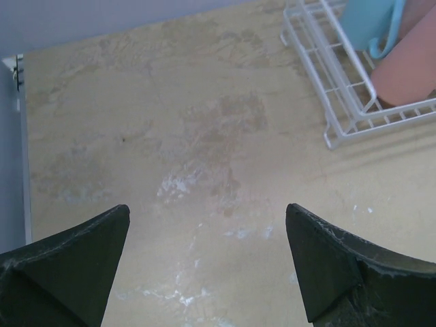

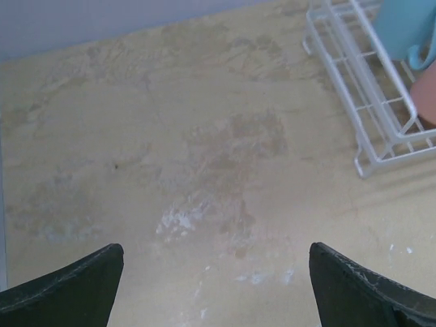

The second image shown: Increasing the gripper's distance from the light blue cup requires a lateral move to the left.
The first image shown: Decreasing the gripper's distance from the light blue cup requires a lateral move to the right.
